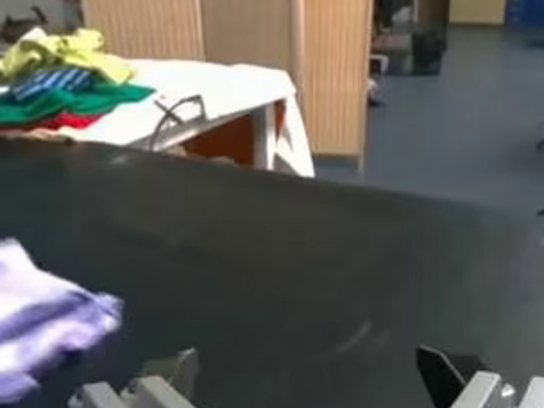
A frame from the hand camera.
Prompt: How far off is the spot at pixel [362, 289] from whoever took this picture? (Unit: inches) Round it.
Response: 19 in.

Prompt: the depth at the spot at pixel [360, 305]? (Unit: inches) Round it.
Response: 18 in.

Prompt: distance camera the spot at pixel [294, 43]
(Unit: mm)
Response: 2299 mm.

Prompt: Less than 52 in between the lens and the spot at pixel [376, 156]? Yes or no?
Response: No.

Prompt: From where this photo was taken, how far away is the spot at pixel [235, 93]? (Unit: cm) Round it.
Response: 119 cm.

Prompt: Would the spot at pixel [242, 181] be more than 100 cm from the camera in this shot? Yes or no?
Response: No.

